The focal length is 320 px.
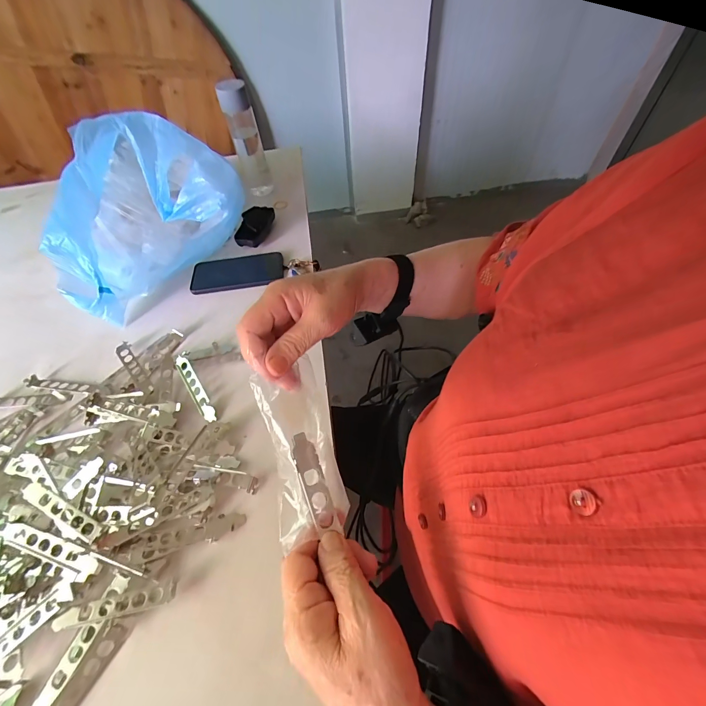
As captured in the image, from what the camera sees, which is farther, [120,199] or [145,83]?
[145,83]

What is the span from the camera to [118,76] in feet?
3.678

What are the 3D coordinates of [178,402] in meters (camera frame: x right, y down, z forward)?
(-0.239, 0.068, 0.443)

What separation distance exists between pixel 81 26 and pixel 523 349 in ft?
5.246

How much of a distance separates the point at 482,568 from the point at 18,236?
3.269ft

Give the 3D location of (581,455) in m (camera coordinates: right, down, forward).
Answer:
(0.123, 0.055, 0.175)

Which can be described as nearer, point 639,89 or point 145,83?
point 145,83

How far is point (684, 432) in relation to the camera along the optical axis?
0.143 meters

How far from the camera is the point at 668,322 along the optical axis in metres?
0.162

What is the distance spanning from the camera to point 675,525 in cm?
13.9

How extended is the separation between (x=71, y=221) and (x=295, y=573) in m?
0.605

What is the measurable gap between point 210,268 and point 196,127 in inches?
43.86

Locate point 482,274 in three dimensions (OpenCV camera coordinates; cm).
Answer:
(14.8, -9.1, 37.2)

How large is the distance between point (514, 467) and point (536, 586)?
0.196 feet

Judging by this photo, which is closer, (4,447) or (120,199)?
(4,447)

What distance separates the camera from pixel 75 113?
3.844 ft

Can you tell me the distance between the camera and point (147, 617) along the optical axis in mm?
324

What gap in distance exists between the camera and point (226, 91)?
1.842 ft

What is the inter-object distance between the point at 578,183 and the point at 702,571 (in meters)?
2.196

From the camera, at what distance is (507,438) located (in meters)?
0.208

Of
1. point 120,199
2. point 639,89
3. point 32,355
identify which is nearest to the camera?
point 32,355

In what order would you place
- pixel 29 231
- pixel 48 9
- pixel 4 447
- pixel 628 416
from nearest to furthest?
pixel 628 416 → pixel 4 447 → pixel 29 231 → pixel 48 9

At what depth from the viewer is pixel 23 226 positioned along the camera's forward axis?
2.278 feet
